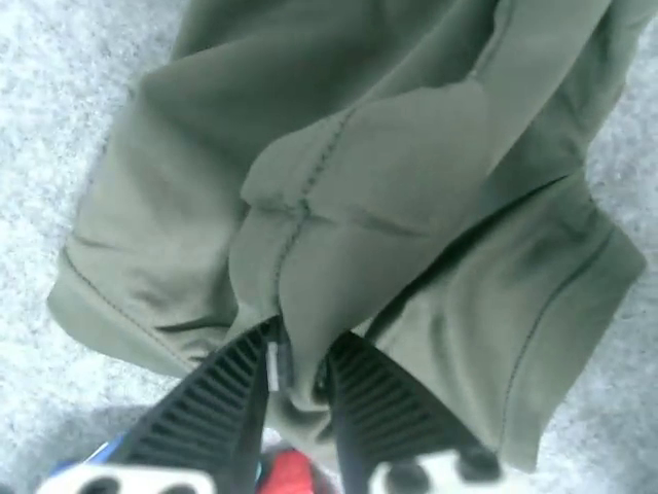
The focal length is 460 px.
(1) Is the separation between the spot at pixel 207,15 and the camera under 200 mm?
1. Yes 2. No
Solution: 1.
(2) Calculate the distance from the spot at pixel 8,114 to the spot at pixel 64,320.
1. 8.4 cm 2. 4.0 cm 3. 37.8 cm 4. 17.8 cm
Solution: 1.
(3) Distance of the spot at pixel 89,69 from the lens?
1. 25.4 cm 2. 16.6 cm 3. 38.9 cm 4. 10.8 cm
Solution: 2.
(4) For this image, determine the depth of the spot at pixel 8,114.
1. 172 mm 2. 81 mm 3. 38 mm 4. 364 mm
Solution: 1.
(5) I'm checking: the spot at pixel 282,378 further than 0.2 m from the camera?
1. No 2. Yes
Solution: 1.
